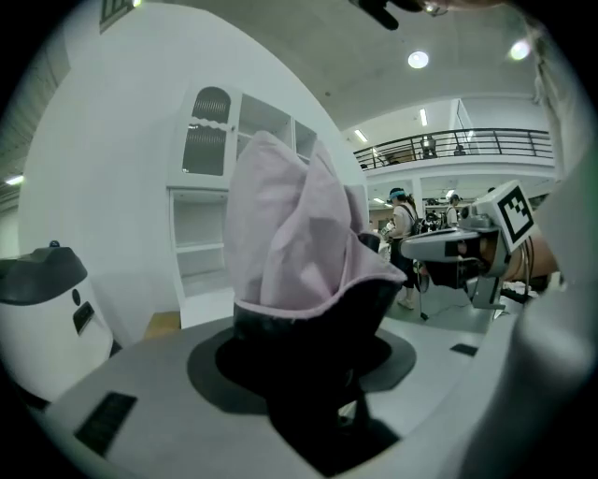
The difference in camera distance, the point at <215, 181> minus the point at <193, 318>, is 16.4cm.
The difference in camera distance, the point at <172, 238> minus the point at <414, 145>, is -229.6cm.
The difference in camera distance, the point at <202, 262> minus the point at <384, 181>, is -284.7cm.
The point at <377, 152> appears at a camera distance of 355.4cm.
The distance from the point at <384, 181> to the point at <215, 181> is 437.0cm.
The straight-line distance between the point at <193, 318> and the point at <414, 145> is 497.6cm.
